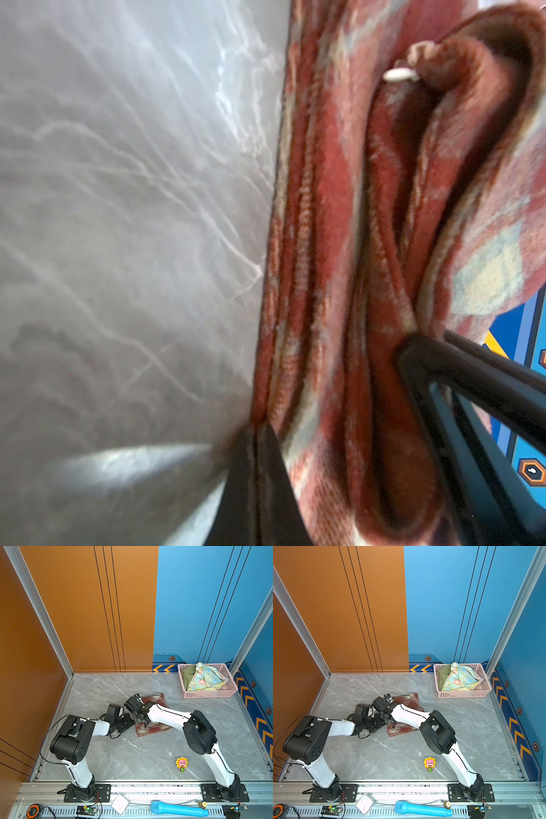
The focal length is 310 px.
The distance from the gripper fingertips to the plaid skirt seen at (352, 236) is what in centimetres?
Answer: About 6.7 cm
